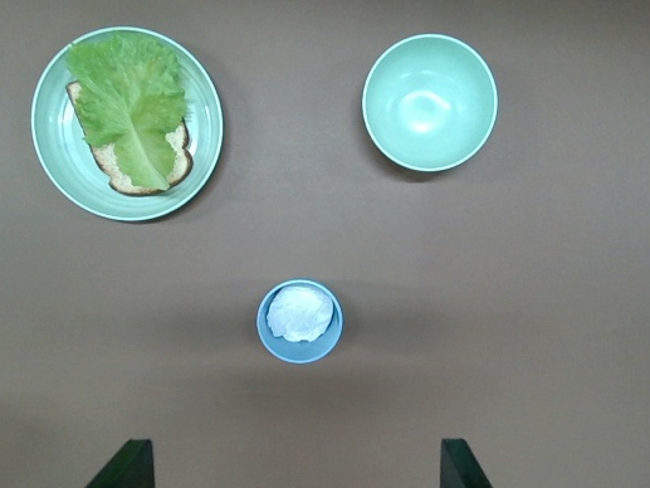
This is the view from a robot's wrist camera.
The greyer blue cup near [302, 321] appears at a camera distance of 50.3 centimeters.
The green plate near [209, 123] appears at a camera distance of 53.1 centimeters.
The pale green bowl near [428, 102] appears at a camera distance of 52.8 centimeters.
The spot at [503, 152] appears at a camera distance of 54.2 centimeters.
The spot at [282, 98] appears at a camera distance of 54.0 centimeters.
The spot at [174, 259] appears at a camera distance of 54.6 centimeters.
